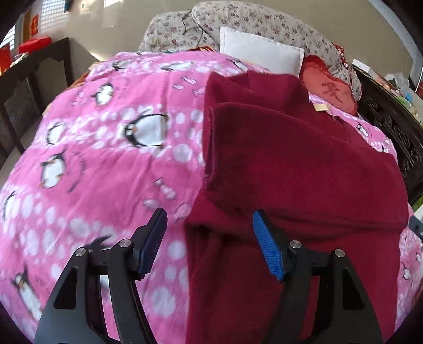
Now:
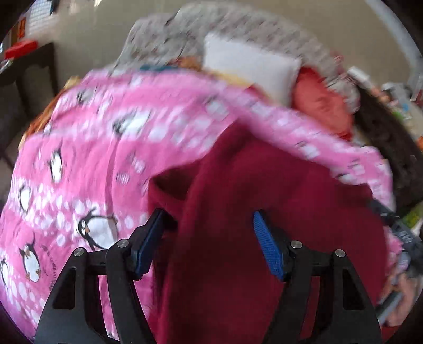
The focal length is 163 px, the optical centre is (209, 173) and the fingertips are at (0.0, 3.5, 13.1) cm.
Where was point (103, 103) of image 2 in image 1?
[144, 63]
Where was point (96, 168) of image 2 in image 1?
[152, 85]
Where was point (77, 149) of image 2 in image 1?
[130, 78]
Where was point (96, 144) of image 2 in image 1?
[149, 75]
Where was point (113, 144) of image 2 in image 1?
[166, 73]
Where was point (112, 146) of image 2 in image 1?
[165, 74]
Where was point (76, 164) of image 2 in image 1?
[130, 85]
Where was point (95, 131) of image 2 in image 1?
[144, 71]
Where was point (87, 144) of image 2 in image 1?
[140, 75]
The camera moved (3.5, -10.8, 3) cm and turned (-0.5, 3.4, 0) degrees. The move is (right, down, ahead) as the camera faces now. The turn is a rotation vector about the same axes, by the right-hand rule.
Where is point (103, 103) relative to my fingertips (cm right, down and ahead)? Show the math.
Match in image 1: (144, 63)
Lens distortion: too large to triangulate
Depth by eye ≈ 22.8 cm
Right of the camera ≈ -19.1 cm
Down from the camera ≈ -12.5 cm
From the fingertips = (right, down, depth) - fingertips = (-19.1, -12.5, 22.8) - (0.0, 3.5, 13.1) = (-19.1, -16.0, 9.7) cm
Would the fingertips close on that exact spot? no
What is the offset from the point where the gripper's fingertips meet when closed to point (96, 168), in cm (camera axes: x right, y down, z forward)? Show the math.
Match in image 1: (152, 85)
Lens distortion: too large to triangulate
Depth by eye ≈ 13.9 cm
Right of the camera ≈ -11.7 cm
Down from the camera ≈ -0.5 cm
From the fingertips = (right, down, depth) - fingertips = (-11.7, -0.5, 13.9) - (0.0, 3.5, 13.1) = (-11.7, -4.0, 0.8) cm
Would the fingertips close on that exact spot? no
